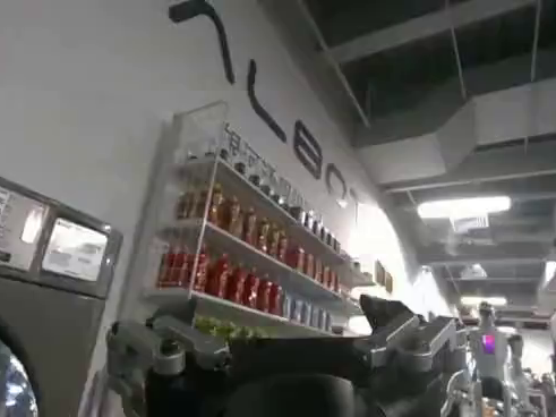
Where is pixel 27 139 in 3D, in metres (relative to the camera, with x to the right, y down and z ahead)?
(-0.949, -0.259, 1.378)

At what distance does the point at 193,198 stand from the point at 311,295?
141.4cm

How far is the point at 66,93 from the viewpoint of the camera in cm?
154.8

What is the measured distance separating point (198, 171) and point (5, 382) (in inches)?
54.96

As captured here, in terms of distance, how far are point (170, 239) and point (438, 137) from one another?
3.775 m

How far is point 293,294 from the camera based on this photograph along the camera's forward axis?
273.7cm

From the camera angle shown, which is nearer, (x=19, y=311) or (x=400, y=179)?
(x=19, y=311)

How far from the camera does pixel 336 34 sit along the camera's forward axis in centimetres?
416.8

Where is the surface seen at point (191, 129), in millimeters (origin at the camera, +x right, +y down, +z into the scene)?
(-474, -430, 2048)

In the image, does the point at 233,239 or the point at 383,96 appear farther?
the point at 383,96

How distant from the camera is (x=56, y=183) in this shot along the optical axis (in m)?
1.451

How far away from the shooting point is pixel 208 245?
5.844 feet

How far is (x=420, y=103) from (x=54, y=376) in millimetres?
4994

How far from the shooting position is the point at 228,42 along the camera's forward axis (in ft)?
8.921

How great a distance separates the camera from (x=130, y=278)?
5.594 ft

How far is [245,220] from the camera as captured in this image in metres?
2.047

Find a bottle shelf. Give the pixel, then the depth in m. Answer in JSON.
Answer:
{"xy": [238, 261], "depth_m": 1.992}

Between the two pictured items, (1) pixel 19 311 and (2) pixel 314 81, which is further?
(2) pixel 314 81
